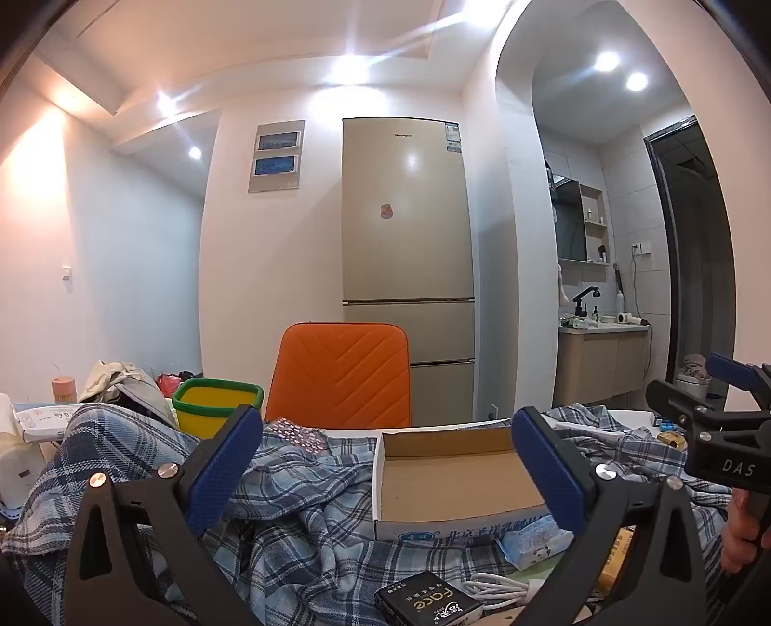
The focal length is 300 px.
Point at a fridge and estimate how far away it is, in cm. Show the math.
Location: (408, 268)
Edges: (343, 272), (472, 270)
Size in pixels = sqrt((472 - 343)^2 + (272 - 270)^2) = 129 px
Physical size ≈ 50.9 cm
Depth = focal length * physical size / size in pixels = 300 * 50.9 / 129 = 118.4 cm
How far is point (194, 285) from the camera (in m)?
2.995
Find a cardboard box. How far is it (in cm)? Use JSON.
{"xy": [437, 483], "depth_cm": 32.1}
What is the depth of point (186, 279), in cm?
285.5
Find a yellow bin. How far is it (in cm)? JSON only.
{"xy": [215, 394], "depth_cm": 41.7}
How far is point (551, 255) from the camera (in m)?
1.242
